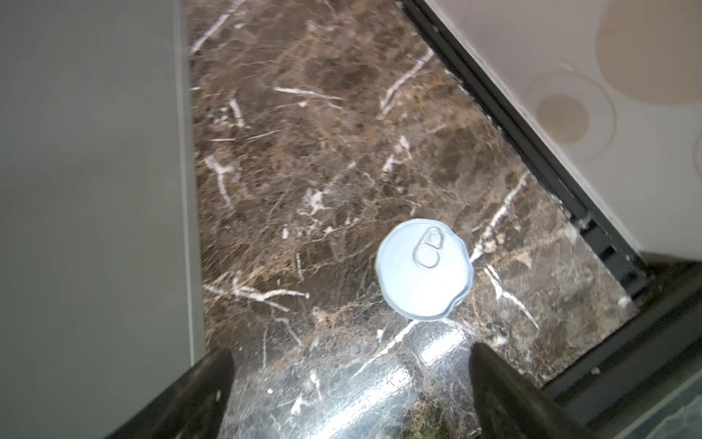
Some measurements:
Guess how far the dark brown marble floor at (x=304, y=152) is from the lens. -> 0.284 meters
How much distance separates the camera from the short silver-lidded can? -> 0.195 meters
